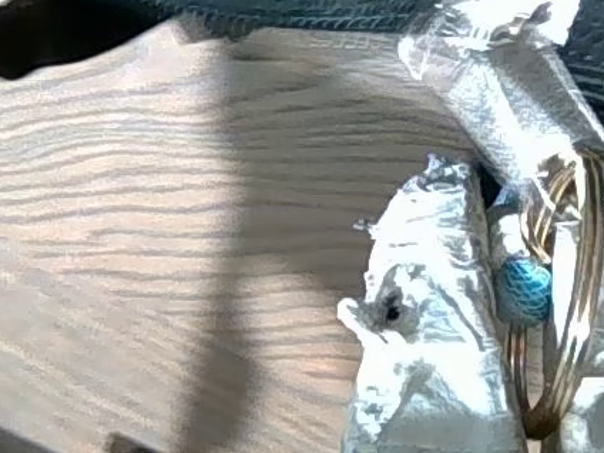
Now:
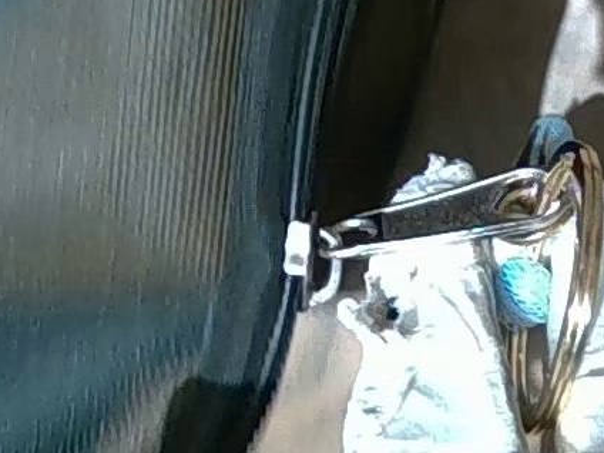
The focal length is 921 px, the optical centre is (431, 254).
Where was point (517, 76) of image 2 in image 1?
out of view
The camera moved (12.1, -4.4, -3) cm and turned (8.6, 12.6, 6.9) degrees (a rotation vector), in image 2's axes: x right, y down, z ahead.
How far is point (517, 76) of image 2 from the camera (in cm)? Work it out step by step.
Match in image 1: out of view, so can't triangulate
Depth ≈ 26.4 cm
